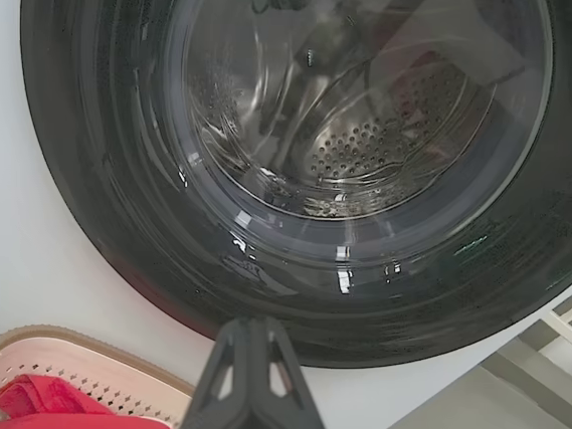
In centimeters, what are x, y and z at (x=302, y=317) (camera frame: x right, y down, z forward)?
(1.3, 8.7, 41.1)

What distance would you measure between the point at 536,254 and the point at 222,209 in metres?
0.247

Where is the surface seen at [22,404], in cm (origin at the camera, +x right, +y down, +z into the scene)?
(-22.4, 16.2, 39.7)

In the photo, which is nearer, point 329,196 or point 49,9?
point 49,9

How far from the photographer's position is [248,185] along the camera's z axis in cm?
41.5

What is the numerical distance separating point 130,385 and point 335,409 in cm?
22.2

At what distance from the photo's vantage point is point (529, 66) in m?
0.353

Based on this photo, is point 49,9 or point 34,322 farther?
point 34,322

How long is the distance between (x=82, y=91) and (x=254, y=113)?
5.05 inches

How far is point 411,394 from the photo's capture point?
50.9 centimetres

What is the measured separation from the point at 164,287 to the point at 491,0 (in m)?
0.322

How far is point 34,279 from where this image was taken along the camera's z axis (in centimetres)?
43.5

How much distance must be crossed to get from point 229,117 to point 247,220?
8.7cm

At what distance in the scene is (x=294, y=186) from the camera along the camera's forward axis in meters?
0.418

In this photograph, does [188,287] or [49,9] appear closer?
[49,9]

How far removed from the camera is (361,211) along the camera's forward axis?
42.3cm

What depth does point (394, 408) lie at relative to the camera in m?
0.521

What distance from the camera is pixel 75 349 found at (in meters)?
0.406

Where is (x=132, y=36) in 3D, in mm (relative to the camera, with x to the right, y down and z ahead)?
(-102, -118, 326)

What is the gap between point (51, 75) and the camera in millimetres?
322

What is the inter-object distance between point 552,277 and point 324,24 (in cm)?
25.7
